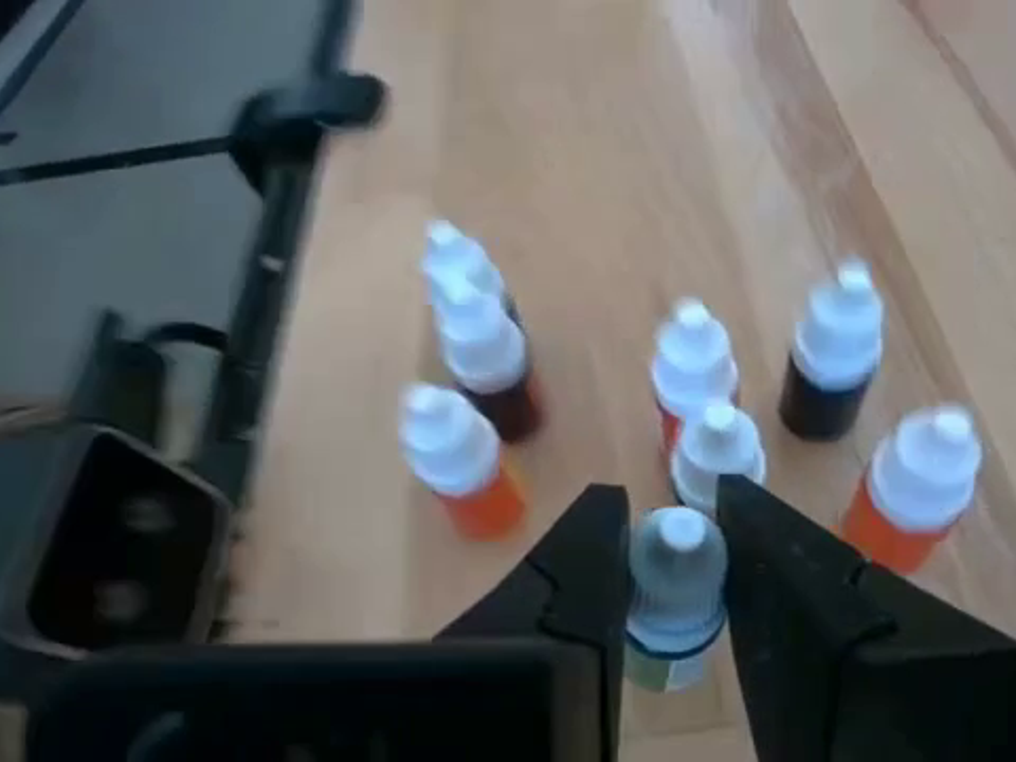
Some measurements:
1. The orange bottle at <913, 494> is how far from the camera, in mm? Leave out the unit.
120
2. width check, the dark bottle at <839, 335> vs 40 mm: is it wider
no
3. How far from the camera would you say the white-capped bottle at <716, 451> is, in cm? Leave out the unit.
11.9
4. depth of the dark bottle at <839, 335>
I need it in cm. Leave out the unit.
13.5
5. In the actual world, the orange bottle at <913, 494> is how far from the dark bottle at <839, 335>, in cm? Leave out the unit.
3.4
